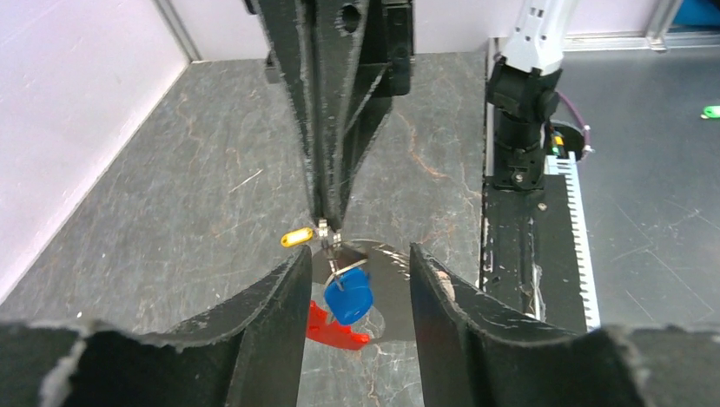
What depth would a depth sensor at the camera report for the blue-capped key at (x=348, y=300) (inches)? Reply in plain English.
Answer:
The blue-capped key at (x=348, y=300) sits about 7.0 inches away.
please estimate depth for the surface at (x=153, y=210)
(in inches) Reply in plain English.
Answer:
I'd estimate 25.3 inches.
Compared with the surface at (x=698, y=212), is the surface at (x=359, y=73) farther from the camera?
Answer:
No.
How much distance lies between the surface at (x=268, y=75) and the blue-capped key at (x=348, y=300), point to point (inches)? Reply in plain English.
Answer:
It's about 4.9 inches.
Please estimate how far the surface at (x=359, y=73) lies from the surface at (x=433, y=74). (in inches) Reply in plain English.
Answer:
Around 24.5 inches.
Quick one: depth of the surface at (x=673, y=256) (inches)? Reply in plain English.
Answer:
Roughly 17.5 inches.
